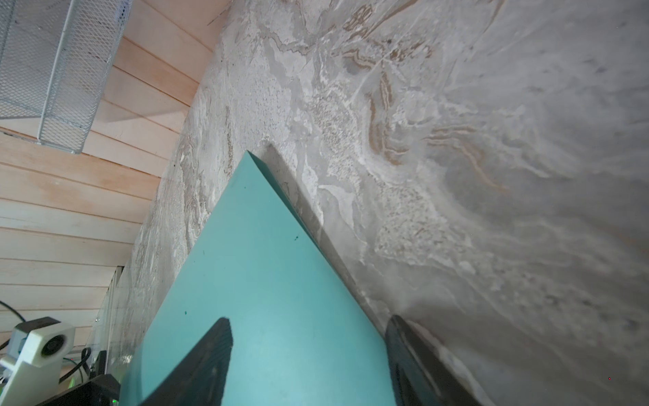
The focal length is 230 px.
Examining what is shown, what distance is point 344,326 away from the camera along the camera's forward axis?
4.39 inches

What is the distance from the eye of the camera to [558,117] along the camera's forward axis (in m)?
0.083

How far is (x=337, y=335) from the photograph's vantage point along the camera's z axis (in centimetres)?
11.2

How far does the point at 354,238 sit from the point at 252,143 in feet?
0.509

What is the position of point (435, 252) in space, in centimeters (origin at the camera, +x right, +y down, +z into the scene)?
(4.4, 1.9, 9.7)

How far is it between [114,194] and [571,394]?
2.373 feet

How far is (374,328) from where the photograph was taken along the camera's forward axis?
10.4 centimetres

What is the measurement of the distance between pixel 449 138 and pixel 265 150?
149 mm

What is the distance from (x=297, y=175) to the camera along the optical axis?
167mm

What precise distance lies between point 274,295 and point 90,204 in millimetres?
622

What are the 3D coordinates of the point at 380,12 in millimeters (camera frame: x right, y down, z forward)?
(35, -115, 150)

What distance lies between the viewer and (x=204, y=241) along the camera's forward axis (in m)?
0.226

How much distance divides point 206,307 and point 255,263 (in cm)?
7.4

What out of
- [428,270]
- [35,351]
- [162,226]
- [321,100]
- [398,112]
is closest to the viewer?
[428,270]

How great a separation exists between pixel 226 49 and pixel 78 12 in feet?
0.627

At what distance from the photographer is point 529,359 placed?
74mm

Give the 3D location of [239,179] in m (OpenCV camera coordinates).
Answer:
(-0.080, -0.020, 0.208)

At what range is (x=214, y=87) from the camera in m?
0.364

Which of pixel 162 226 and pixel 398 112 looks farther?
pixel 162 226

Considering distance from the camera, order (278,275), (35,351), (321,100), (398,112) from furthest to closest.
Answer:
(35,351), (321,100), (278,275), (398,112)

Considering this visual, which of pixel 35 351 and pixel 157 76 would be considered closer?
pixel 35 351

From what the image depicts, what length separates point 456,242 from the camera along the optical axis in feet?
0.305
